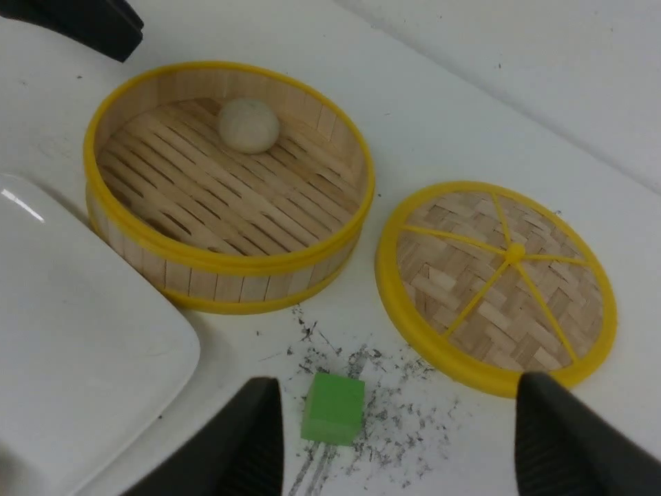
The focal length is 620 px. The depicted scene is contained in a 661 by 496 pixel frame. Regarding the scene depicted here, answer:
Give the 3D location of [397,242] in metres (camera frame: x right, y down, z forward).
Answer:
(0.053, -0.005, 0.492)

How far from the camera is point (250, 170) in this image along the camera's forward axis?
1.584 ft

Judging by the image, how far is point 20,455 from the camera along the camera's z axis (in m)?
0.354

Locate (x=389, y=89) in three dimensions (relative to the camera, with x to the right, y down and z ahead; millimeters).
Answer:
(60, -162, 637)

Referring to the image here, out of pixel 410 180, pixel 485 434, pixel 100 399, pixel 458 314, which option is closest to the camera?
pixel 485 434

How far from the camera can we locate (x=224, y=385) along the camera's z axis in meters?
0.411

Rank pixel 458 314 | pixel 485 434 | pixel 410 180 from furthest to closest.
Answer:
1. pixel 410 180
2. pixel 458 314
3. pixel 485 434

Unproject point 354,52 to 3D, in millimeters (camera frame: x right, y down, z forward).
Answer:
(25, -207, 662)

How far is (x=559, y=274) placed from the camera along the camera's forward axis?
0.496m

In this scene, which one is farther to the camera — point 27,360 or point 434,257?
point 434,257

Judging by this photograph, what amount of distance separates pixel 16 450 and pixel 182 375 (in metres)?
0.098

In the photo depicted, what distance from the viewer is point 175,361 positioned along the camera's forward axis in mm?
405

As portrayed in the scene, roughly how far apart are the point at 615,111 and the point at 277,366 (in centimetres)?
42.1

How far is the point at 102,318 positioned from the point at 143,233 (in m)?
0.062

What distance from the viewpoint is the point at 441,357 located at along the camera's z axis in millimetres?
442

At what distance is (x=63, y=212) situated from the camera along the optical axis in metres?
0.438

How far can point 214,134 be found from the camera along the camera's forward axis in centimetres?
49.6

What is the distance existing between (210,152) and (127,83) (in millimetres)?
74

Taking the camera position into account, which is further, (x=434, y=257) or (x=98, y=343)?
(x=434, y=257)

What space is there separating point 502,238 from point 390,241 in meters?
0.094

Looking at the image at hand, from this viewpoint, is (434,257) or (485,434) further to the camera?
(434,257)

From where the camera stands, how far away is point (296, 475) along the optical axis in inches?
15.19

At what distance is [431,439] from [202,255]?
0.195 m
